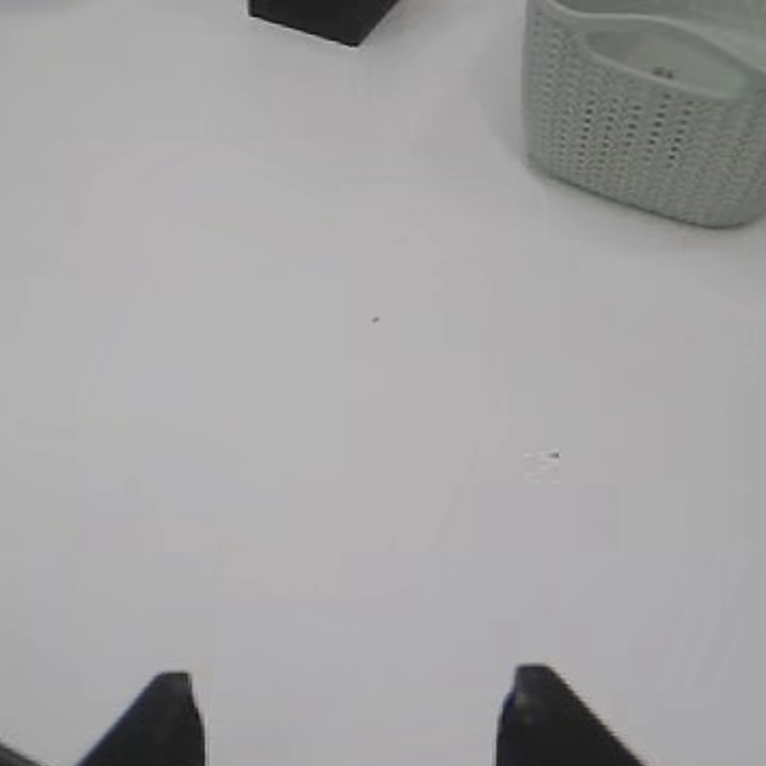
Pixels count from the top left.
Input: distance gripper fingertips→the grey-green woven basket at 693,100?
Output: 40.5cm
